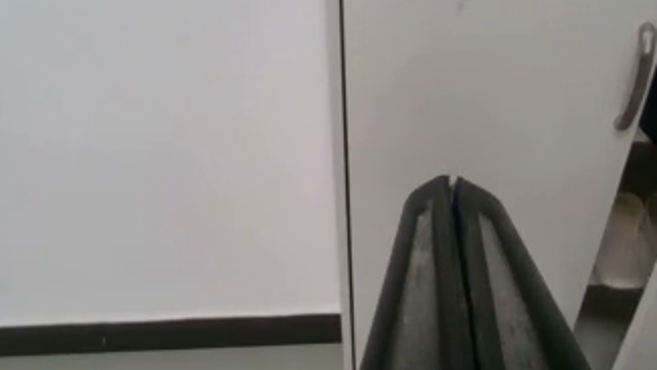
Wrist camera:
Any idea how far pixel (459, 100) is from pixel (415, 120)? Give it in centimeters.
Best guess: 3.5 cm.

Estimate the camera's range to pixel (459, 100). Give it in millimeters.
Depth: 474 mm.

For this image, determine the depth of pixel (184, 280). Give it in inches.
It's roughly 38.3 in from the lens.

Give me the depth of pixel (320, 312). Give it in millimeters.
Approximately 1019 mm.

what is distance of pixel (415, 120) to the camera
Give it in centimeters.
Approximately 48.2 cm.

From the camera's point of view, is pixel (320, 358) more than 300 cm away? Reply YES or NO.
NO

